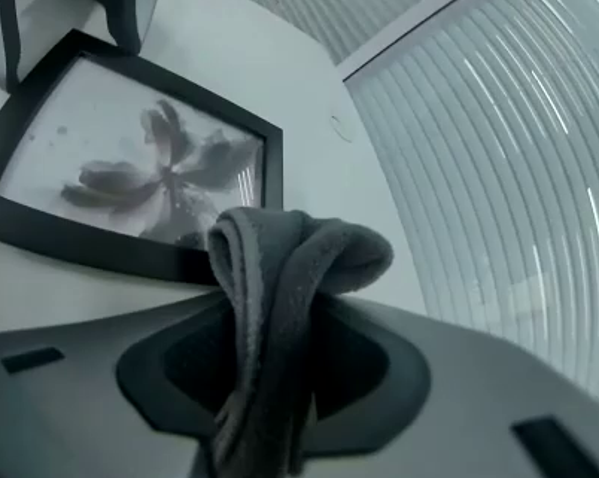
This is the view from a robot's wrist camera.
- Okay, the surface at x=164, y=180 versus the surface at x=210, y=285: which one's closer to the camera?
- The surface at x=164, y=180 is nearer the lens.
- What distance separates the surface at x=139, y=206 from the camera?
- Its depth is about 8.5cm.
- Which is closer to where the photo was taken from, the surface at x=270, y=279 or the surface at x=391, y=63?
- The nearer one is the surface at x=270, y=279.
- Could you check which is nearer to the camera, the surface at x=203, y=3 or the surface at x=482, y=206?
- The surface at x=203, y=3 is closest.
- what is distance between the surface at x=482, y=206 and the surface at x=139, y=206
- 34.9cm or so.
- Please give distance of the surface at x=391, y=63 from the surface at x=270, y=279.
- My estimate is 36.7cm.
